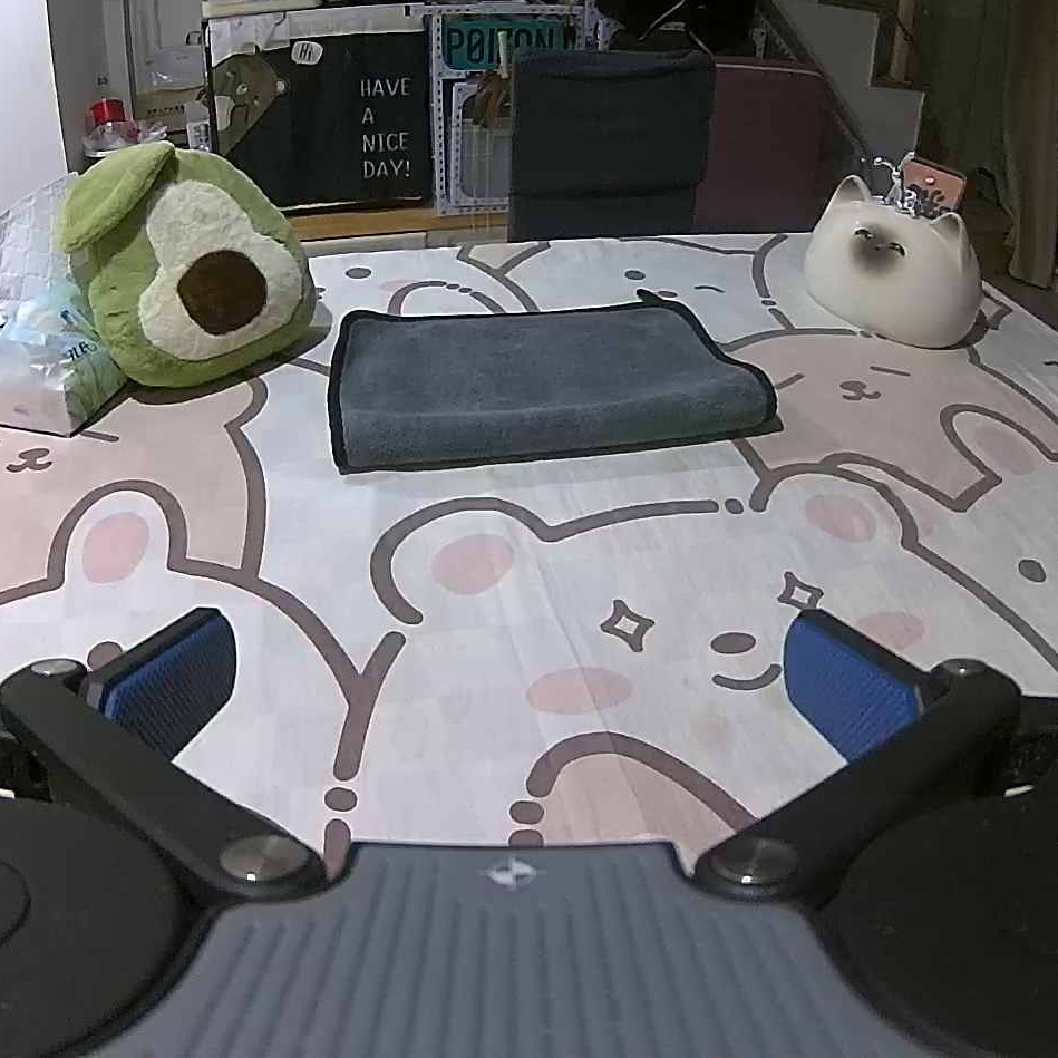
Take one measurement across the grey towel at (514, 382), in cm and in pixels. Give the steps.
Actual span ≈ 29.8 cm
Edges: (329, 393), (754, 368)
Apparent span = √((754 − 329)² + (393 − 368)²) = 426 px
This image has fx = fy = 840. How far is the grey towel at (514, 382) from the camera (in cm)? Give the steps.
Distance = focal length × actual span ÷ apparent span = 840 × 29.8 ÷ 426 = 58.8 cm
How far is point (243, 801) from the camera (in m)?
0.32
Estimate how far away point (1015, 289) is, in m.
2.64
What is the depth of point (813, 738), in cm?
35.2
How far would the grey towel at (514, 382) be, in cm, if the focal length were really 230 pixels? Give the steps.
Distance = focal length × actual span ÷ apparent span = 230 × 29.8 ÷ 426 = 16.1 cm
